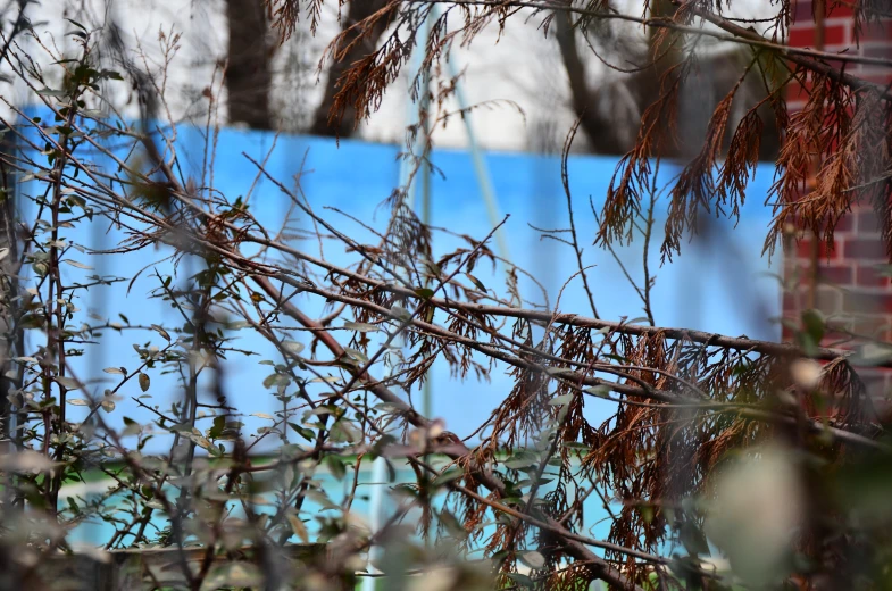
The brick at (828, 35) and the metal pole at (403, 180): which of them is farther from the lens?
Answer:
The metal pole.
Give an estimate of the overall length of the brick at (828, 35). (Unit: meters)
Answer:
0.18 metres.
